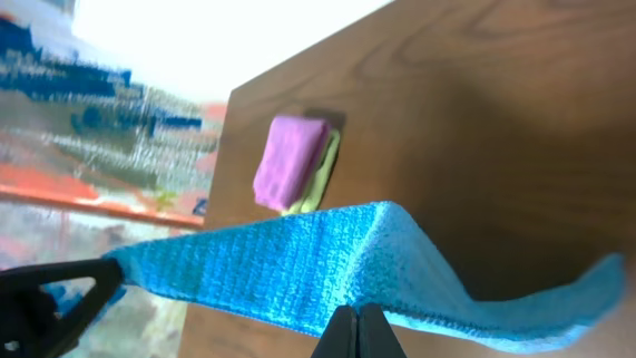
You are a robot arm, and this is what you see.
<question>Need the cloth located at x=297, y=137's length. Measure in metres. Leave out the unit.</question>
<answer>0.149</answer>
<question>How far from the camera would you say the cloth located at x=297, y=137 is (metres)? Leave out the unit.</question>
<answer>0.555</answer>
